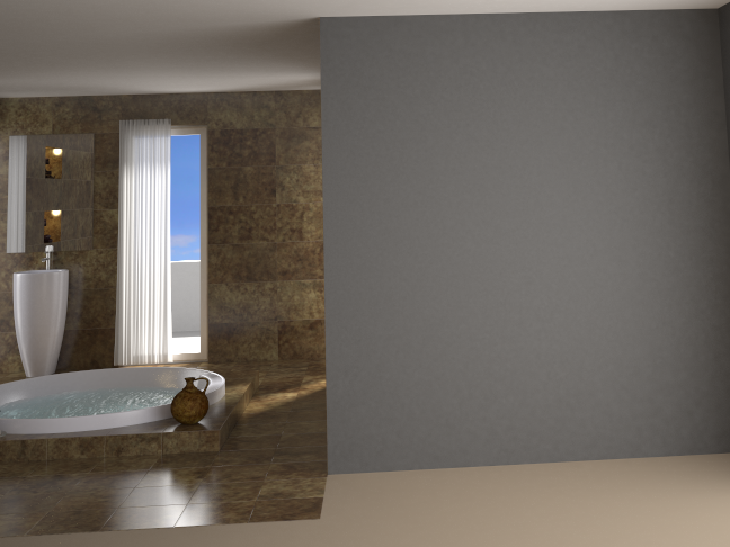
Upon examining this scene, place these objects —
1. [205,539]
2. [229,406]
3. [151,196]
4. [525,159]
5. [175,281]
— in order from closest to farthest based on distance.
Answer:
[205,539] < [525,159] < [229,406] < [151,196] < [175,281]

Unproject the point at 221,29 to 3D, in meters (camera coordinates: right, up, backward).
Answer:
(-0.87, 1.45, -5.78)

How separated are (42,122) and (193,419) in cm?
421

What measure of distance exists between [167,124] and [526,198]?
476 cm

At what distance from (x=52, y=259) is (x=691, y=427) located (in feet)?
20.0

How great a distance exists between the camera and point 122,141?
30.4 feet

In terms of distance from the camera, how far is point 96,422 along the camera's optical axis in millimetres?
6390

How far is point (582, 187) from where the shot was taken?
18.0 feet

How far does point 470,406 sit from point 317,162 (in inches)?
166

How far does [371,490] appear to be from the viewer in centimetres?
530

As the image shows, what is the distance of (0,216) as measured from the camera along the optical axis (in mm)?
9348

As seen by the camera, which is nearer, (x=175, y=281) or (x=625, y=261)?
(x=625, y=261)

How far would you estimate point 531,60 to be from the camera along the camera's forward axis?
214 inches

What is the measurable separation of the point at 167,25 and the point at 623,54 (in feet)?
8.72

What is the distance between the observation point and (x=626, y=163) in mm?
5467

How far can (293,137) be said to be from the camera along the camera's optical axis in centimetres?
927

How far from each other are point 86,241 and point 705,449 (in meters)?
5.97

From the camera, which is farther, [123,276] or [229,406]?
[123,276]

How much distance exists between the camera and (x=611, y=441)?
5.59m

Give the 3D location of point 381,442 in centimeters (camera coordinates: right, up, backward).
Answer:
(10, -89, -560)

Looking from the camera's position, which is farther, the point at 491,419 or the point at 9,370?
the point at 9,370

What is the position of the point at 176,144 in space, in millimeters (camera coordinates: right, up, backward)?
(-4699, 3209, -24552)

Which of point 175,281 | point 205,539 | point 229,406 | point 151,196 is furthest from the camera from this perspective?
point 175,281
